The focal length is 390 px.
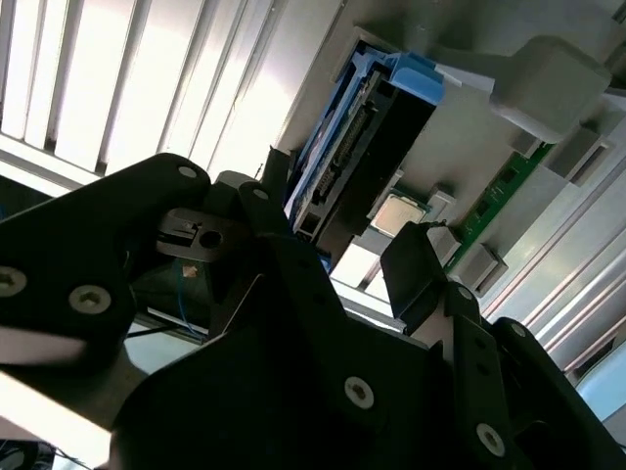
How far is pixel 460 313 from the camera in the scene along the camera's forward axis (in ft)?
0.36

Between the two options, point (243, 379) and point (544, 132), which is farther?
point (544, 132)

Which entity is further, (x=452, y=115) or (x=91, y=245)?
(x=452, y=115)

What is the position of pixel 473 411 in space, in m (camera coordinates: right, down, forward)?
(0.029, 0.032, 0.070)

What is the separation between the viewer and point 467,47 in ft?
0.82

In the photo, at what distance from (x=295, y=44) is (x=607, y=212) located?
277 millimetres

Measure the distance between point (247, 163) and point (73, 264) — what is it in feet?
0.79

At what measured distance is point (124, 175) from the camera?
90mm

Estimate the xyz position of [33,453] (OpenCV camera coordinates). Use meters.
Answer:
(-0.996, 0.791, 1.373)

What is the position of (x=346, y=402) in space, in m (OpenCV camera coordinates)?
(0.005, 0.027, 0.060)

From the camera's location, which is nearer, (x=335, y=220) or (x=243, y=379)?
(x=243, y=379)

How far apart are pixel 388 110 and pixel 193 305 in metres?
1.38

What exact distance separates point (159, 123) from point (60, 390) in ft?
0.85

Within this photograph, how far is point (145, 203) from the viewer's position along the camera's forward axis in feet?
0.28

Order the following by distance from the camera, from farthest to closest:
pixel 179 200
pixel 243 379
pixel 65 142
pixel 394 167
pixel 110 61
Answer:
1. pixel 65 142
2. pixel 110 61
3. pixel 394 167
4. pixel 179 200
5. pixel 243 379

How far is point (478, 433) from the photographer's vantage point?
0.07 metres

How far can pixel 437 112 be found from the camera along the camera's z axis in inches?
10.57

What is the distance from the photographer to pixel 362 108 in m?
0.13

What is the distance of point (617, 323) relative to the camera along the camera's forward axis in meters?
0.36

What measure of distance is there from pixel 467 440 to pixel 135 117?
294 mm

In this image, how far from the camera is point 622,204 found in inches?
12.00

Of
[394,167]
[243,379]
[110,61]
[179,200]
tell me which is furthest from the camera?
[110,61]
